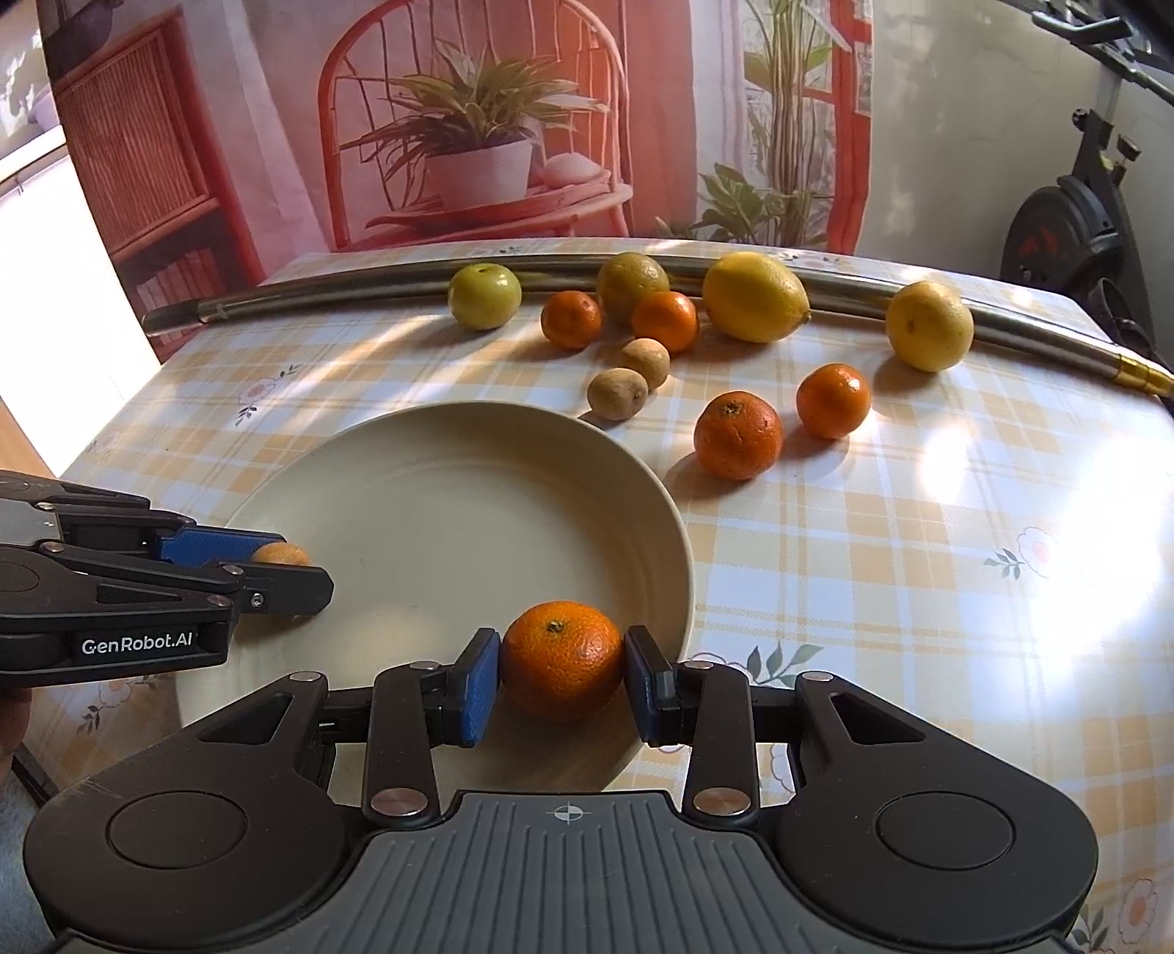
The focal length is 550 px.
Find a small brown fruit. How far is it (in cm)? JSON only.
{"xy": [617, 392], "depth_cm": 25.1}
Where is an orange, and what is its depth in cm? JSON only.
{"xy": [739, 428], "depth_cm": 21.1}
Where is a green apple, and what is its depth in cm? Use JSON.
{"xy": [483, 293], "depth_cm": 32.0}
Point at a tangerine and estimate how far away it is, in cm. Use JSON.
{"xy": [666, 316], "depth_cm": 28.3}
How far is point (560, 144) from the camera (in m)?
0.614
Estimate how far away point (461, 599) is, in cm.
20.2
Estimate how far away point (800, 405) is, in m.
0.236
